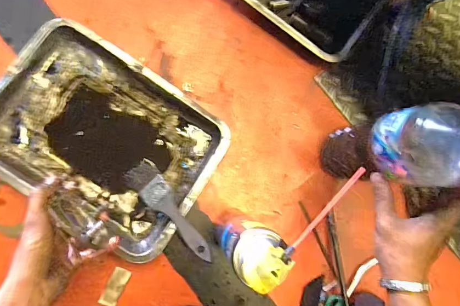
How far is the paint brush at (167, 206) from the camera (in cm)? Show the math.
Opposite edges: (128, 171), (211, 261)
True size across the line of sight ≈ 18.7 cm
Size in the image = √((211 - 128)² + (261 - 171)²) = 122 px
Focal length ≈ 340 px
Depth = focal length · true size / size in the image = 340 · 18.7 / 122 = 52.1 cm
